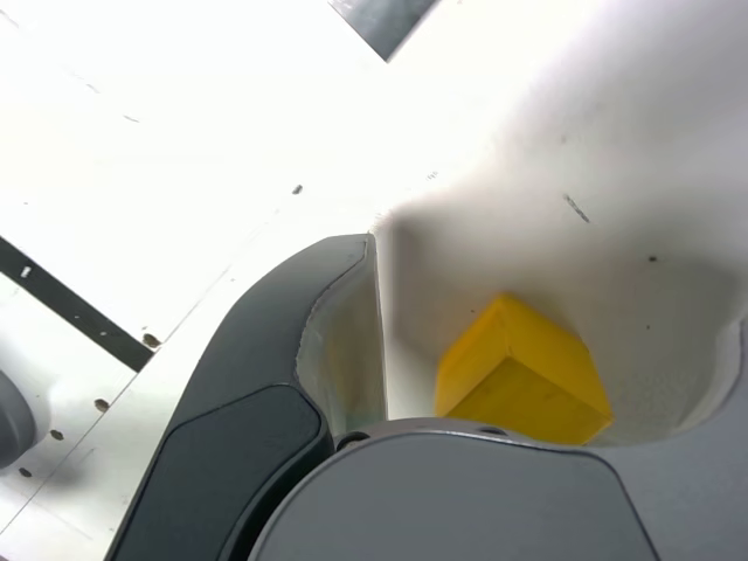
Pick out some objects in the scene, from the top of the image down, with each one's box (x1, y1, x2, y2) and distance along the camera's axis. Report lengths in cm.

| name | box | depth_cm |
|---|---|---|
| black metal strip | [0, 237, 154, 372] | 22.3 |
| yellow cube | [435, 295, 614, 444] | 13.3 |
| gray metal plate | [250, 432, 657, 561] | 5.5 |

